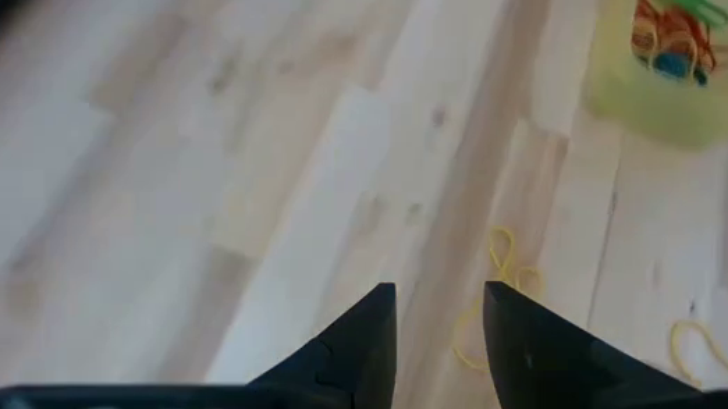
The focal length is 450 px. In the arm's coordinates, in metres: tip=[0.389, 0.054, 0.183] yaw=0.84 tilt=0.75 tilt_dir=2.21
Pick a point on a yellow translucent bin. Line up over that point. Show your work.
Yellow translucent bin: at (689, 114)
Going straight down, the gripper lands at: (367, 366)
Offset right in the image: about 0.227 m
Offset up in the image: about 0.174 m
Image right, in the arm's axes = (cos(yaw), sin(yaw)) = (cos(0.84), sin(0.84)) = (0.667, 0.745)
Image up, in the arm's axes = (-sin(yaw), cos(yaw)) = (-0.745, 0.667)
Move = offset right * image right + offset up * image up = 0.227 * (0.667, 0.745) + 0.174 * (-0.745, 0.667) = (0.022, 0.285) m
Target = tip + move = (0.389, 0.054) + (0.022, 0.285) = (0.411, 0.339) m
Length of the move = sqrt(0.022^2 + 0.285^2) = 0.286 m
Lined up already (within 0.02 m)? 0.286 >= 0.02, so no
